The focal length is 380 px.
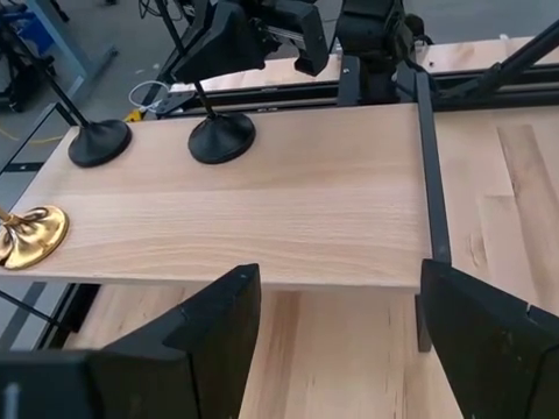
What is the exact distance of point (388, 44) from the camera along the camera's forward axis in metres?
0.472

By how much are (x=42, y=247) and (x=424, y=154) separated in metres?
0.331

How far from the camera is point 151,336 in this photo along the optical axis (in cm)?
6.5

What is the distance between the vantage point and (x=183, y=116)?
660 mm

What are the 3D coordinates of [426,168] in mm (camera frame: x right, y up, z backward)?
(107, 30, -266)

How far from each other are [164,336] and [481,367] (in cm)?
6.2

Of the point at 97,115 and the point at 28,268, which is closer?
the point at 28,268

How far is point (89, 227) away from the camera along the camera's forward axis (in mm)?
356

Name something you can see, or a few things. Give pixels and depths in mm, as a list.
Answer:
- black holder (220, 137): 368 mm

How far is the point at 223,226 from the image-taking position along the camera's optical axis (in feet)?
1.049

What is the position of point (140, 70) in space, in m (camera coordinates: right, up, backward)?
(-0.936, 0.942, -2.631)

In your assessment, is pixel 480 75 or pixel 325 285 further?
pixel 480 75

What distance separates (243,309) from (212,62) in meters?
0.282

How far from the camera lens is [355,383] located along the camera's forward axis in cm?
35.3

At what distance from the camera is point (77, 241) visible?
348mm

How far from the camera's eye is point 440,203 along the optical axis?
0.802ft

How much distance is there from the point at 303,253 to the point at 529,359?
227 mm

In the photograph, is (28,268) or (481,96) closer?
(28,268)
